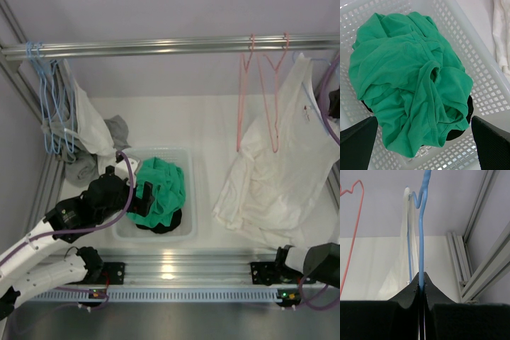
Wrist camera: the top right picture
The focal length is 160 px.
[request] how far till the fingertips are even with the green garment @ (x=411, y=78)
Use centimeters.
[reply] Close to 8.8 centimeters.
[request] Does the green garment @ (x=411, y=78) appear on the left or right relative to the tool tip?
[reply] My answer: left.
